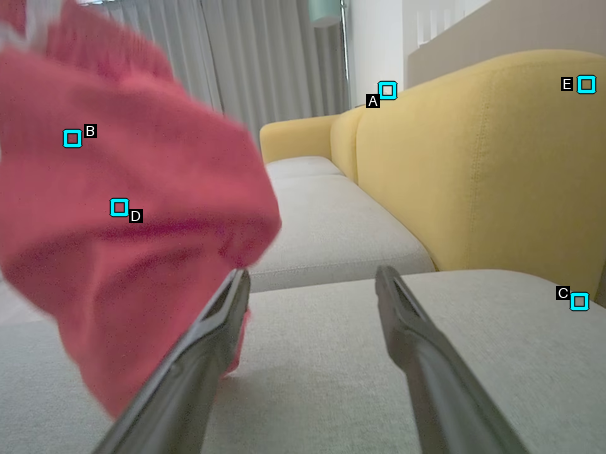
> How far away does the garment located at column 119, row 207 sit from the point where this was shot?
16.6 cm
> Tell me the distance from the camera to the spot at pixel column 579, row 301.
36.3 cm
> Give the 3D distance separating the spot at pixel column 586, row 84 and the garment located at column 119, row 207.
66.7 cm
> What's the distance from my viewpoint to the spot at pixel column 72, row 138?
16.2 cm
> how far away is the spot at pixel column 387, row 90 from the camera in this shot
206.5 cm
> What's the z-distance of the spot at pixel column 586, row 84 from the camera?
48.3 cm
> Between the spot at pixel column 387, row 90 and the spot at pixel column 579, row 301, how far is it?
197.0 cm
